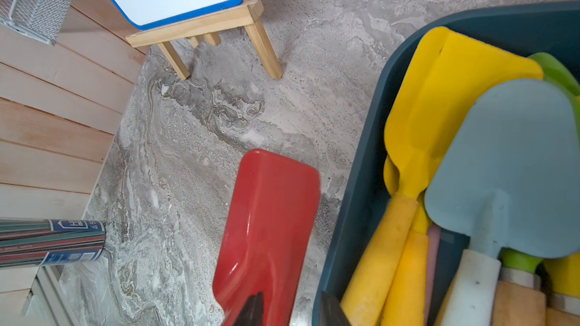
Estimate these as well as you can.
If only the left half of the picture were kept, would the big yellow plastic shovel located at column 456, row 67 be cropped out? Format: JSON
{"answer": "yes"}
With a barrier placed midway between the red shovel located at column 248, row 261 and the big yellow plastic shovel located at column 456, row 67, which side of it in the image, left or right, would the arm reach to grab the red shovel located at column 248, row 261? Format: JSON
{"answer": "left"}
